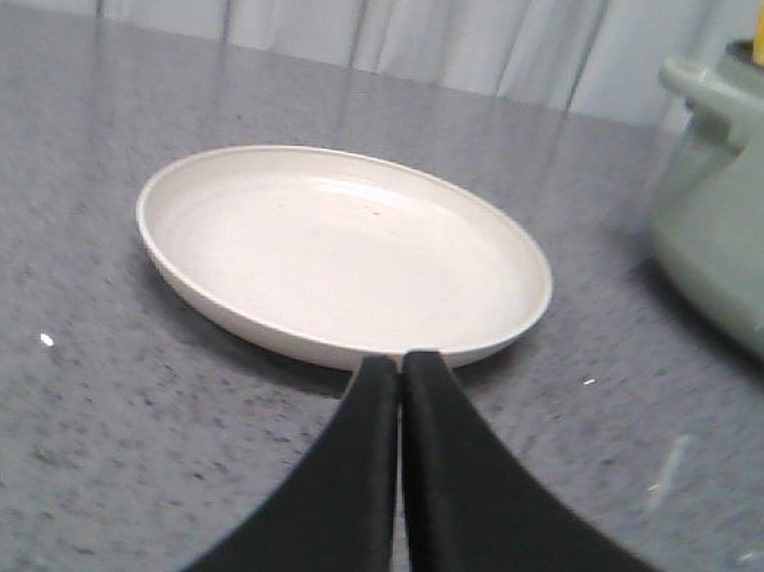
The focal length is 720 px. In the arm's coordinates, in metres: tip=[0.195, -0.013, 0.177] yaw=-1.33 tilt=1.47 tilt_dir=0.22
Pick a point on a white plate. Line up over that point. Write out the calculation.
White plate: at (342, 251)
Going straight down, the gripper lands: below the image
Offset right in the image: about 0.001 m
Offset up in the image: about 0.225 m
Image right, in the arm's axes = (cos(yaw), sin(yaw)) = (cos(-1.33), sin(-1.33)) = (0.238, -0.971)
Image up, in the arm's axes = (-sin(yaw), cos(yaw)) = (0.971, 0.238)
Move = offset right * image right + offset up * image up = 0.001 * (0.238, -0.971) + 0.225 * (0.971, 0.238) = (0.219, 0.053) m
Goal = tip + move = (0.195, -0.013) + (0.219, 0.053) = (0.414, 0.040) m
Distance to move = sqrt(0.219^2 + 0.053^2) = 0.225 m
Lined up to begin with (within 0.02 m)? 0.225 >= 0.02, so no
